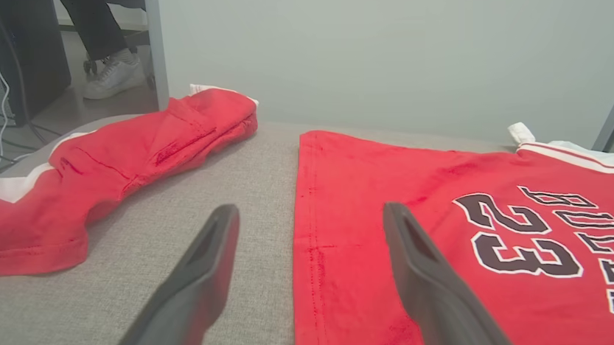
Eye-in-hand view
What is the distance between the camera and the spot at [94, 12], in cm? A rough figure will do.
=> Estimated at 133 cm.
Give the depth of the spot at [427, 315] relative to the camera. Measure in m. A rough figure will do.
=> Approximately 0.08 m.
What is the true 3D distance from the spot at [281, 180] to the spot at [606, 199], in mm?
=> Around 322 mm, point to point.
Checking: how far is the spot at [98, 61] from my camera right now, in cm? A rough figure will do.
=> About 147 cm.
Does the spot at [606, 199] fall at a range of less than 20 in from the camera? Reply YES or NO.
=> YES.
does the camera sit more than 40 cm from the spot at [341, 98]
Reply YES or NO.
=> YES.
